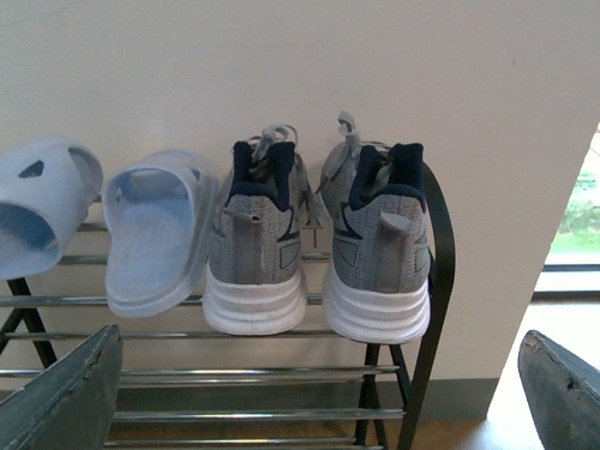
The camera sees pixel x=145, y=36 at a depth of 48.0 cm.
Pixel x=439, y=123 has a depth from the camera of 54.5 cm.
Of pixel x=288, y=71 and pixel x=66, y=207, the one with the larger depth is pixel x=288, y=71.
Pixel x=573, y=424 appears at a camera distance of 8.2 cm.
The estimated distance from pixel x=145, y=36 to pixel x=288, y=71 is 14.9 cm.
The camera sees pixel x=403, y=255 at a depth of 31.6 cm.
